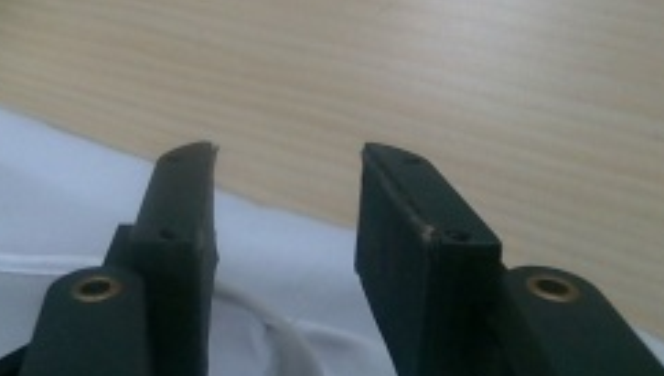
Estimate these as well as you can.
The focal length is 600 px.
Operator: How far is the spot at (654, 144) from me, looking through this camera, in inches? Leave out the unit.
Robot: 10.0
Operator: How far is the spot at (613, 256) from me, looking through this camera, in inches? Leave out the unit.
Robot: 8.9
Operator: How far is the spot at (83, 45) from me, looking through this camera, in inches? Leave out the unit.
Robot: 11.7
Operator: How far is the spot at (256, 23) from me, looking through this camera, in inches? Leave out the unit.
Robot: 11.9
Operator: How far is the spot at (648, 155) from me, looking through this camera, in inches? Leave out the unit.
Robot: 9.9
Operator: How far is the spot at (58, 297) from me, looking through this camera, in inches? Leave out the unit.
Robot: 2.5
